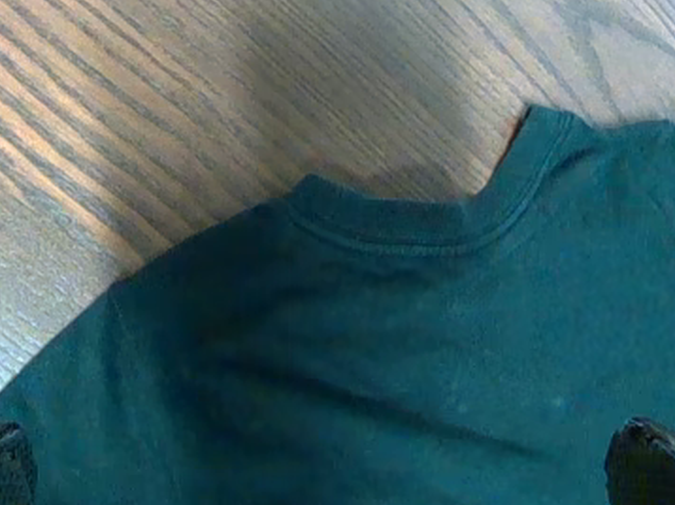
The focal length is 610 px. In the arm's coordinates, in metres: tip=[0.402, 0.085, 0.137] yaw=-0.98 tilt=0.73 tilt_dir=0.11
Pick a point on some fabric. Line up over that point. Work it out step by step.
Fabric: pixel (332, 398)
Spot straight below the gripper: (172, 388)
Offset right in the picture ≈ 0.064 m
Offset up in the picture ≈ -0.005 m
Picture right, in the arm's axes = (cos(yaw), sin(yaw)) = (cos(-0.98), sin(-0.98)) = (0.557, -0.830)
Picture up, in the arm's axes = (-sin(yaw), cos(yaw)) = (0.830, 0.557)
Move = offset right × picture right + offset up × picture up = 0.064 × (0.557, -0.830) + (-0.005) × (0.830, 0.557) = (0.031, -0.056) m
Target = tip + move = (0.402, 0.085) + (0.031, -0.056) = (0.433, 0.029) m
Length of the move = √(0.031² + (-0.056)²) = 0.064 m
Already lined up (within 0.02 m)? 0.064 ≥ 0.02, so no
